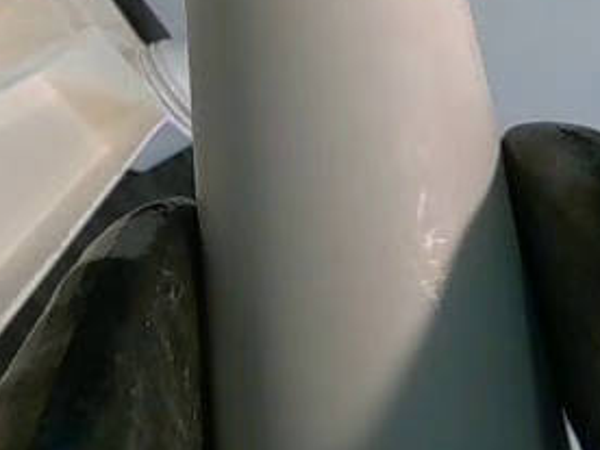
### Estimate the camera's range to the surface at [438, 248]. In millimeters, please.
about 80mm

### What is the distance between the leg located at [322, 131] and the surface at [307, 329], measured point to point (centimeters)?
about 1.9cm

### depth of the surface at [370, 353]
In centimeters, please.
about 7.7cm

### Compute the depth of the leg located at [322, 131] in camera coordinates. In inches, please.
about 3.3in

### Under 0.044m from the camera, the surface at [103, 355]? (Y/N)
N

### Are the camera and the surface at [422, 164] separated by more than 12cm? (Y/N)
N

